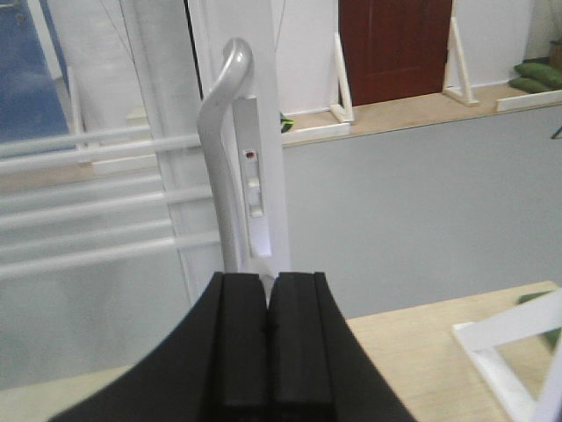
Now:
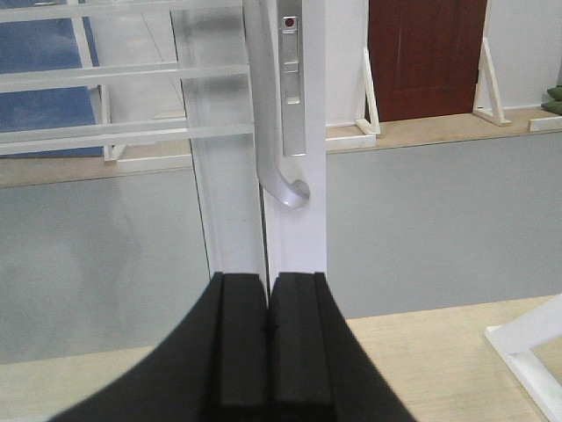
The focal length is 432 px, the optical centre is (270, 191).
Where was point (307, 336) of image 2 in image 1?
on the gripper
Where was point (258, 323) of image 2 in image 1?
on the gripper
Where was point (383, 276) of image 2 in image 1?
[359, 275]
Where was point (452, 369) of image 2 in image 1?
[423, 368]
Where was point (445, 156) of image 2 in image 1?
[416, 141]
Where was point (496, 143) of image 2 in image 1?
[465, 126]
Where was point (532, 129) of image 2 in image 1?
[499, 109]
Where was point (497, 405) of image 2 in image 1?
[463, 401]
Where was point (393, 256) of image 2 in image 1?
[369, 253]
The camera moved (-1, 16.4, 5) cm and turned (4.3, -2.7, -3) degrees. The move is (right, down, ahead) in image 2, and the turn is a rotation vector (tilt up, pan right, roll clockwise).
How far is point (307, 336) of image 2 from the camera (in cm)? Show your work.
Same point in image 1: it moves with the camera, so can't triangulate
Estimated depth: about 8.5 cm
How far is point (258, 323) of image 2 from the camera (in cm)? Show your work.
Same point in image 1: it moves with the camera, so can't triangulate
Estimated depth: about 9.1 cm
